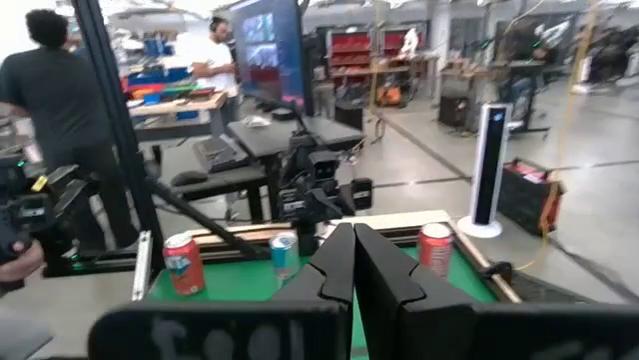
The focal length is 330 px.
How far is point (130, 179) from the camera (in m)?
0.68
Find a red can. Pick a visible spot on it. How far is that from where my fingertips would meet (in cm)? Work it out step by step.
Where the fingertips would meet: at (355, 237), depth ≈ 10.9 cm
Red can: at (183, 260), depth ≈ 63.8 cm
Ahead = object depth - fingertip depth = 63.8 - 10.9 = 52.9 cm
Right of the fingertips ≈ -28.8 cm
Down from the fingertips ≈ 13.6 cm
Total distance = √(ahead² + right² + down²) = √(52.9² + (-28.8)² + 13.6²) = 61.7 cm
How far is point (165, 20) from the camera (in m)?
3.84
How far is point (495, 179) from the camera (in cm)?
219.2
